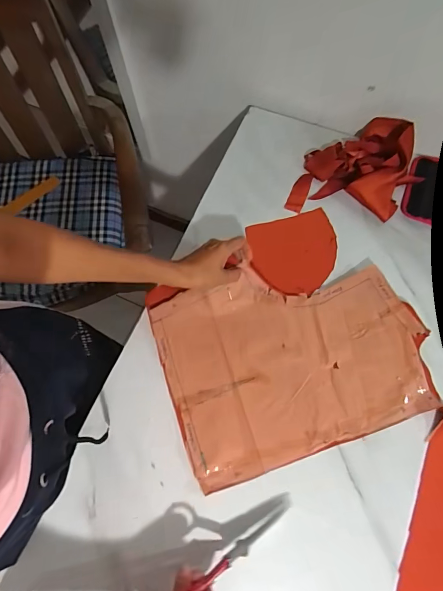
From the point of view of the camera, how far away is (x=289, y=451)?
20.02 inches

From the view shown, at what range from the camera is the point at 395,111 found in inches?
25.23

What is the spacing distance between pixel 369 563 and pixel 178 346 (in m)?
0.388

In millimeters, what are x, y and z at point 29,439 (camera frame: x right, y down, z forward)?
(-188, 140, 344)

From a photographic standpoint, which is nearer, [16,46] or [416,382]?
[416,382]

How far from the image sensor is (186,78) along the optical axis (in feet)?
2.964

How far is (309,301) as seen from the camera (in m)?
0.576

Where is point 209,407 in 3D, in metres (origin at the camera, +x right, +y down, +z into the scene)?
(-0.019, 0.169, 0.534)

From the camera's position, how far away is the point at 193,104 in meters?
0.975

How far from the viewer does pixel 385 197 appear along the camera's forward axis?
0.605 m

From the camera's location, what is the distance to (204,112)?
995mm

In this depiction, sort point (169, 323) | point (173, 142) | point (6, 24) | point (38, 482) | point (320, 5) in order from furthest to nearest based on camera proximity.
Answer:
point (173, 142) → point (6, 24) → point (320, 5) → point (169, 323) → point (38, 482)

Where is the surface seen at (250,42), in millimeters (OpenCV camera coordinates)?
(64, -552, 769)

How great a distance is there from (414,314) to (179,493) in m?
0.445

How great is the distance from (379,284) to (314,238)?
132 millimetres

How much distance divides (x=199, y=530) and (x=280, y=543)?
11.2cm

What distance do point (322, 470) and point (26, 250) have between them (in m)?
0.475

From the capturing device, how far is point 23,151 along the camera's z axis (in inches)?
43.41

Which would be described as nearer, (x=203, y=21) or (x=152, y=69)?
(x=203, y=21)

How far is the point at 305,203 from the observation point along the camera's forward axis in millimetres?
652

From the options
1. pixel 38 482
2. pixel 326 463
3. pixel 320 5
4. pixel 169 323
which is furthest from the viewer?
pixel 320 5

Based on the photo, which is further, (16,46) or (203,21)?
(16,46)

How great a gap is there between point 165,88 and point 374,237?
2.306ft
